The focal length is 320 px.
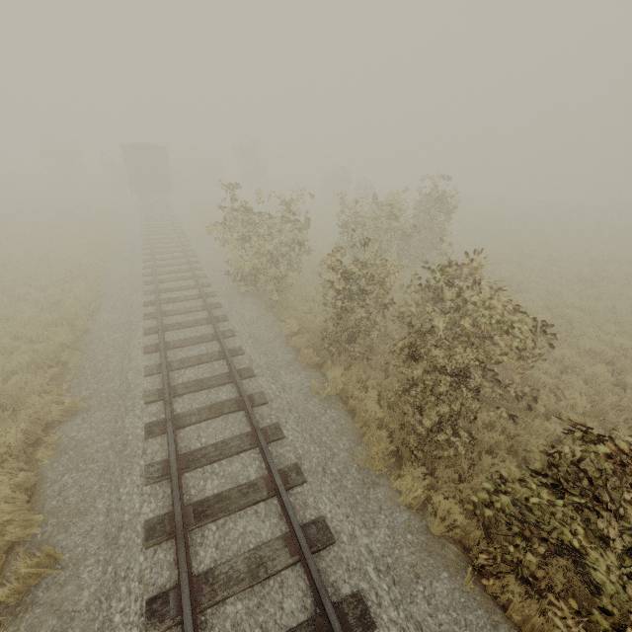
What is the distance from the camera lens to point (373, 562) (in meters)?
4.50

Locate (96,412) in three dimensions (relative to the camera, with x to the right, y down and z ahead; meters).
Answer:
(-4.80, 2.10, 6.90)

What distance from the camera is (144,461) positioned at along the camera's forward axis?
5.71 metres

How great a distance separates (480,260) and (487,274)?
12119 mm

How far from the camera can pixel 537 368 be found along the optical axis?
945cm

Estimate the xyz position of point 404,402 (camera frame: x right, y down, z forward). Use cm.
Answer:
(181, 177, 648)

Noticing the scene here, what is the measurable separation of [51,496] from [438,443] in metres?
7.13

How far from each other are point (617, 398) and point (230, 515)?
32.6ft

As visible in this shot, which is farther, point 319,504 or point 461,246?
point 461,246

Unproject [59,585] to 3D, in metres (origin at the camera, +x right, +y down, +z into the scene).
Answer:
(-3.41, 3.58, 4.21)

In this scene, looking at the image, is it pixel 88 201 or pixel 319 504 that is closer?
pixel 319 504

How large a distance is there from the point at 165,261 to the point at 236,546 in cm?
1384

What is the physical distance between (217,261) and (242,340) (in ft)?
26.9

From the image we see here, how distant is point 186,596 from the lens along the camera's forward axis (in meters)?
3.84

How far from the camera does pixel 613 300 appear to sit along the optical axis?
1373 centimetres

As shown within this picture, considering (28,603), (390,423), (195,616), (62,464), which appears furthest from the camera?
(390,423)

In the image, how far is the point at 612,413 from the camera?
7.45m

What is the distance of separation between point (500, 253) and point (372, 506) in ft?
63.8

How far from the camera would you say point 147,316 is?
10336 millimetres

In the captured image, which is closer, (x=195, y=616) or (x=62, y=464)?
(x=195, y=616)

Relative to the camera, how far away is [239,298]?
12281mm

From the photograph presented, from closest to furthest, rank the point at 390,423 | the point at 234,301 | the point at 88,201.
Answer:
the point at 390,423 → the point at 234,301 → the point at 88,201
